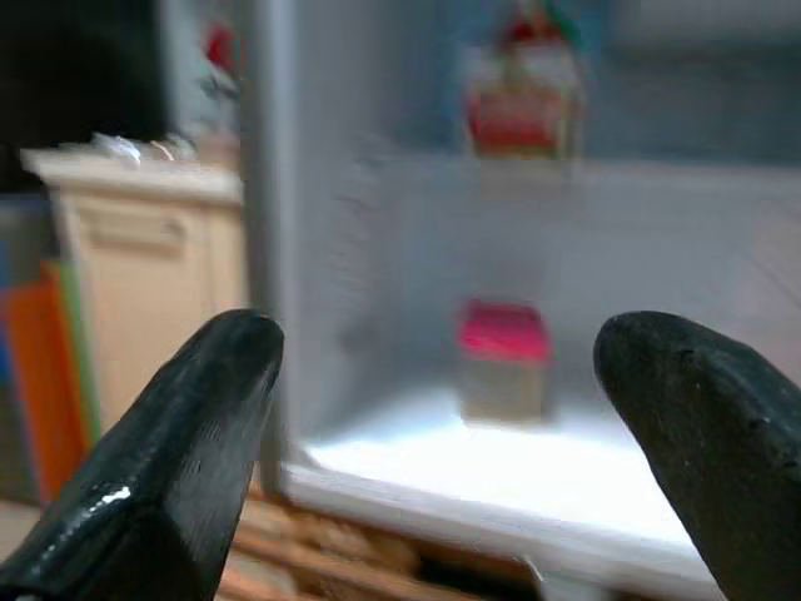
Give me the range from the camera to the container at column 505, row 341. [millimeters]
386 millimeters.
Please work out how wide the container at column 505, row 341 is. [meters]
0.067 meters.
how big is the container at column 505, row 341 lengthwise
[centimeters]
9.8 centimeters.
